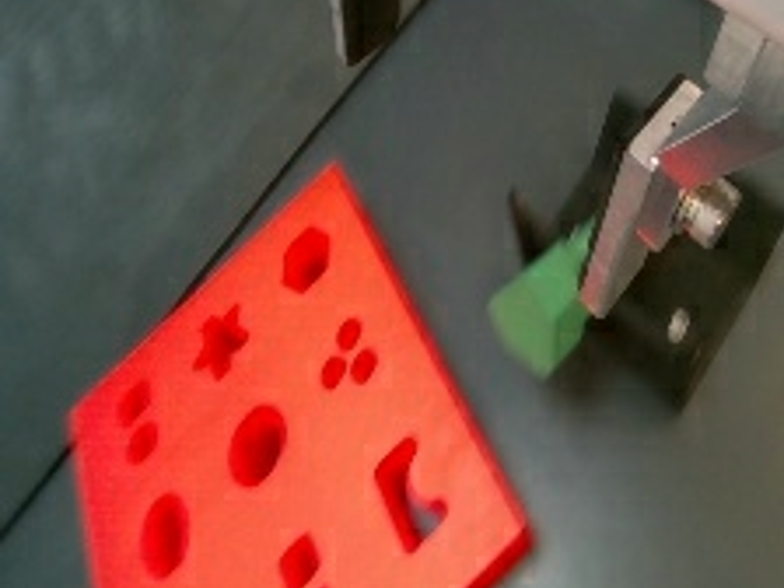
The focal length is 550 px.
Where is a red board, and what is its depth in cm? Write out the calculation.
Pixel: (288, 488)
Edges: (91, 568), (450, 380)
Apparent size = √((450 − 91)² + (568 − 380)²) = 405 px
Real size ≈ 24.1 cm
Depth = focal length × real size / apparent size = 550 × 24.1 / 405 = 32.7 cm
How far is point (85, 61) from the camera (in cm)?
41.2
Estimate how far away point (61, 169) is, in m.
0.413
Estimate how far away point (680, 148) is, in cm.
10.0
